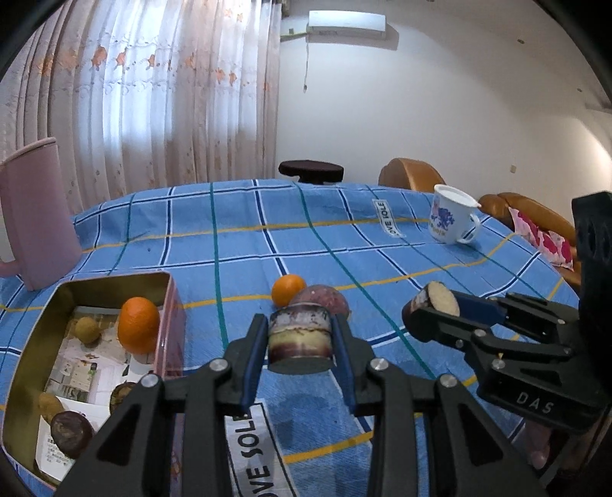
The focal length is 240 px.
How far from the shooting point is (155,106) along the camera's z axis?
2.791 feet

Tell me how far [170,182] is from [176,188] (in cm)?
102.9

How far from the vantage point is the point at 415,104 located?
1825 mm

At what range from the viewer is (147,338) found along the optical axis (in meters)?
0.14

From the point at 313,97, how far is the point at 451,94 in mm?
1543

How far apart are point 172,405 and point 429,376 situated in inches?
7.50

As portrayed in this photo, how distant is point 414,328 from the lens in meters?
0.13

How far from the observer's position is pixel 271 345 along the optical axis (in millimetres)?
107

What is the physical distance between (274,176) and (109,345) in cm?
251.9

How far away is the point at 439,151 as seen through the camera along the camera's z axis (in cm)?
200.8

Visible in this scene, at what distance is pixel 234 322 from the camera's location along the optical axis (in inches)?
8.05

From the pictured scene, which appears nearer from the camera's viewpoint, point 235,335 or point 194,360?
point 194,360

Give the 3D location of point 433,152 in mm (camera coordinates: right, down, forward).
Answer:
(1455, -1187, 2037)

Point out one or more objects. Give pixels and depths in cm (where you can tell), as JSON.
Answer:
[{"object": "small yellowish fruit", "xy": [87, 331]}, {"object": "open pink tin", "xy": [116, 280], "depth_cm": 17.4}, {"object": "short cut fruit chunk", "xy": [300, 340], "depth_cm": 10.2}]

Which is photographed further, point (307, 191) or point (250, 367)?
point (307, 191)

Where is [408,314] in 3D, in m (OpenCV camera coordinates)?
(0.071, 0.034, 0.137)

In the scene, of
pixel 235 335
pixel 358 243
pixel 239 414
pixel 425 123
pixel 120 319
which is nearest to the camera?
pixel 239 414

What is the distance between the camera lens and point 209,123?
4.225 ft
